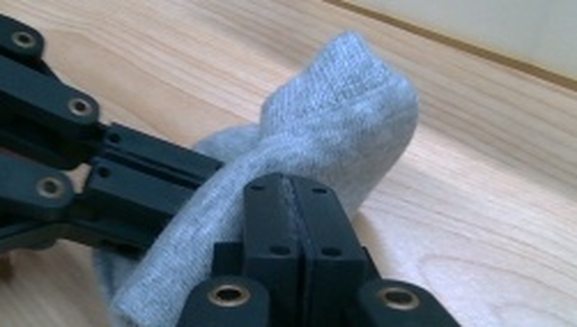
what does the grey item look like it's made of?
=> it looks like a soft knitted fabric.
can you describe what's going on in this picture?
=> two black robot grippers are at a piece of soft grey fabric that looks like a sock, one coming in from the left and the other from the bottom. the fabric is bunched and folded around them. it's all over a pale wood-grain surface, with a whitish area in the top right corner.
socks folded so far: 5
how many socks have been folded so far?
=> 5 socks
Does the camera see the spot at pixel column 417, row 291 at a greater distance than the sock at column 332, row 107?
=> no
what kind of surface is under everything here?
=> a light wood-grain surface
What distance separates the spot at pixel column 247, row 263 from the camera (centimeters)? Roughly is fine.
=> about 7 cm
